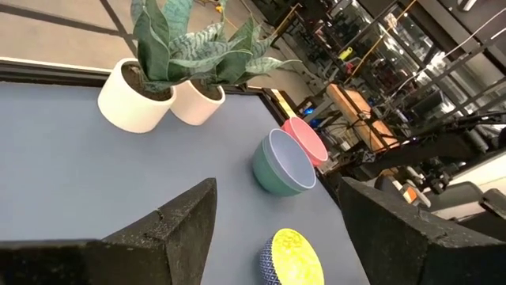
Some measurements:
Q1. What's the depth to the green bowl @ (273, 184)? Reply in plain English.
A1. In this image, the depth of the green bowl is roughly 53.6 centimeters.

